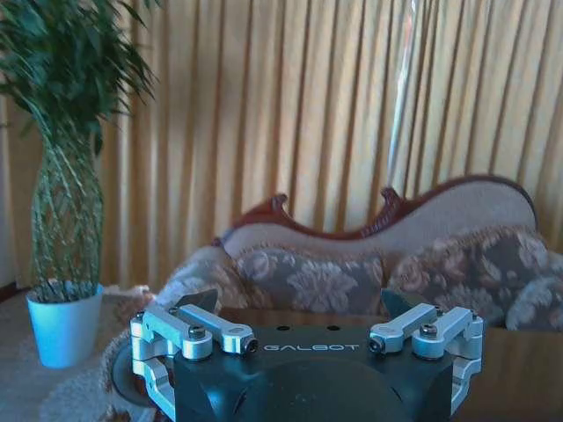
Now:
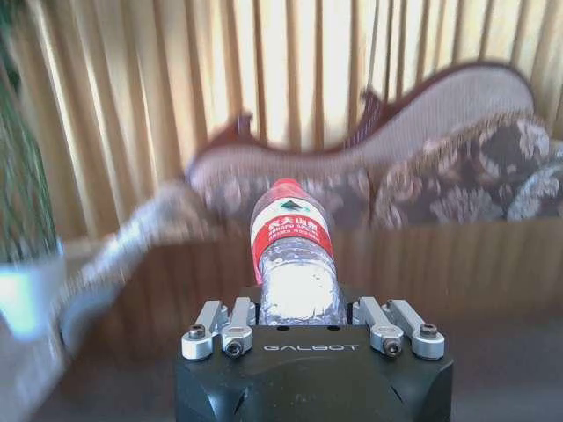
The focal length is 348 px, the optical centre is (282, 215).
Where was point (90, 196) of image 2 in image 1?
[129, 247]
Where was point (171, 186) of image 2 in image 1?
[209, 251]
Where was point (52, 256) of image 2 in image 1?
[91, 299]
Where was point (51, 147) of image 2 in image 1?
[106, 201]
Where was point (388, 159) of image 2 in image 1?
[401, 250]
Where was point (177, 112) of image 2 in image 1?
[219, 184]
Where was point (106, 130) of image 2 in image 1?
[155, 193]
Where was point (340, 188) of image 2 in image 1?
[356, 271]
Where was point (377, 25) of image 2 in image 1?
[400, 134]
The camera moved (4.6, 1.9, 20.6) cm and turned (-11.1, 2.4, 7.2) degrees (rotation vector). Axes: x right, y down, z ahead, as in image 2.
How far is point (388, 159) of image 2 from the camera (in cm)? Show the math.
Match in image 1: (401, 250)
Lens distortion: small
Without the rotation = (401, 250) rotated by (11.1, -2.4, -7.2) degrees = (384, 168)
Disparity in y = 168 - 159 = 9 px, too small to triangulate
Depth by eye ~ 157.2 cm
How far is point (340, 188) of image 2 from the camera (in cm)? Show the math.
Match in image 1: (356, 271)
Lens distortion: small
Without the rotation = (356, 271) rotated by (11.1, -2.4, -7.2) degrees = (342, 194)
Disparity in y = 194 - 188 = 6 px, too small to triangulate
Depth by eye ~ 141.1 cm
